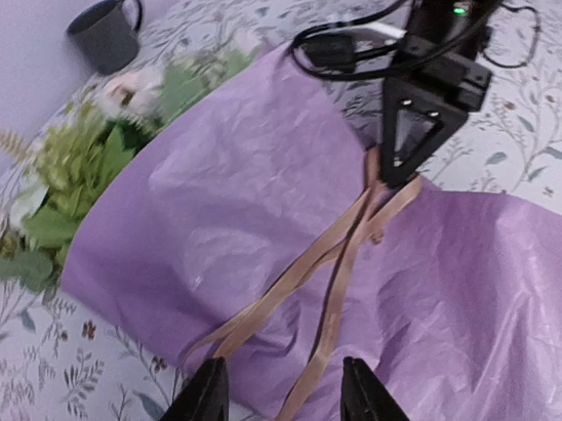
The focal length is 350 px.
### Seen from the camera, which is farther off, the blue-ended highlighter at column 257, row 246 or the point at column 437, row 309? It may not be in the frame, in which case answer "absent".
absent

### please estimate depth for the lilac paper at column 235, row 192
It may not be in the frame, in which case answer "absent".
Roughly 0.218 m.

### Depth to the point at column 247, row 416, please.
Roughly 0.209 m.

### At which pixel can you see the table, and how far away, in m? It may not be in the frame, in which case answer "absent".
column 532, row 130, 0.263 m

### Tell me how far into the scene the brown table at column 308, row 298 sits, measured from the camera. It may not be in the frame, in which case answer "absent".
absent

